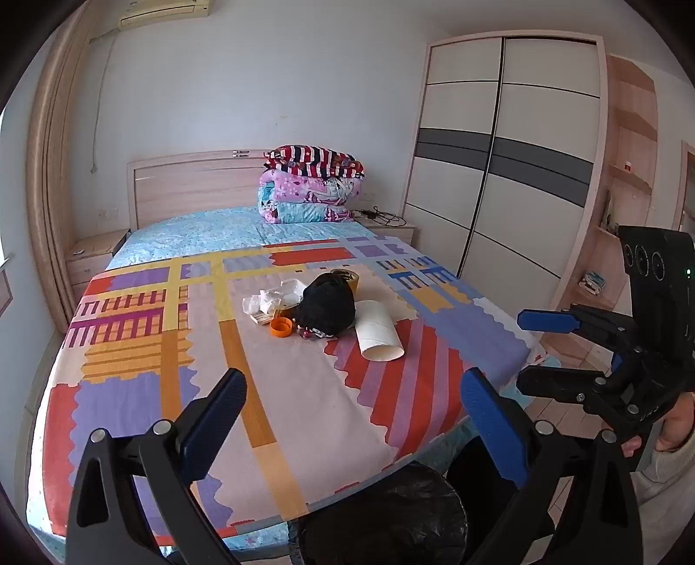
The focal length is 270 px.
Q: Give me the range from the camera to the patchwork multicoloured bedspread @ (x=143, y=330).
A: 293 mm
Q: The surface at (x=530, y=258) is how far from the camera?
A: 1527 mm
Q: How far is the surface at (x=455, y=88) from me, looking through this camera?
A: 1648 mm
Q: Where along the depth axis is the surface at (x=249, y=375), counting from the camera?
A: 282 mm
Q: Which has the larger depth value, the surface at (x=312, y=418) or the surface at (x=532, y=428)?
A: the surface at (x=312, y=418)
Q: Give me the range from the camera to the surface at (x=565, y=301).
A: 1396 mm
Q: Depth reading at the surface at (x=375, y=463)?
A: 226 mm
